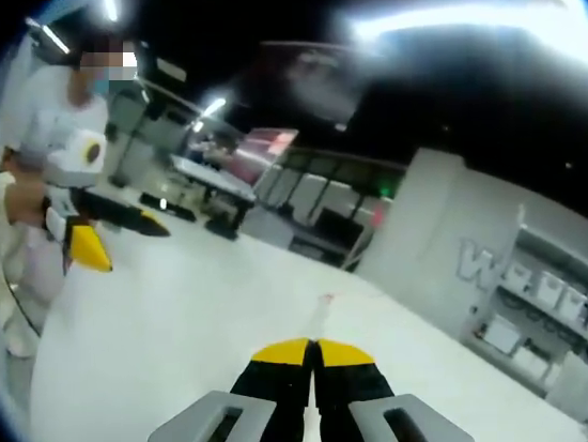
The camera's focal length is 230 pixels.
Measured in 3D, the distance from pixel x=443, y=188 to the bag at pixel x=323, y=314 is 2.87 m.
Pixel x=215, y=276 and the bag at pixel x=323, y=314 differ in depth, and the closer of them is pixel x=215, y=276.
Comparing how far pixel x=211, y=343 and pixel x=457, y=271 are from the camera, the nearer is pixel x=211, y=343.
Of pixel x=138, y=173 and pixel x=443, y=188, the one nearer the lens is pixel x=443, y=188.
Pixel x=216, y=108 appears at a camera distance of 4.31 m.
